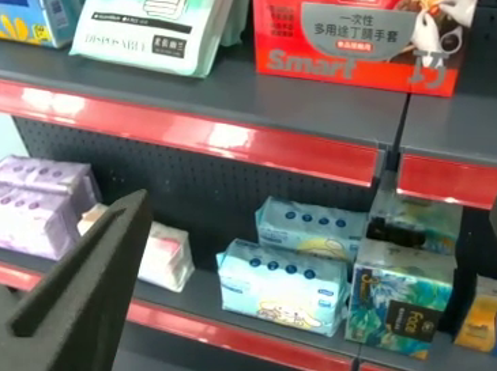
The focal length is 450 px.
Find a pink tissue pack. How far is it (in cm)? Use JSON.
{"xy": [21, 220], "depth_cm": 76.9}
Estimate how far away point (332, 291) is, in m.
0.682
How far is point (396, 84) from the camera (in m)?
0.516
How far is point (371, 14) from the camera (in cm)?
47.3
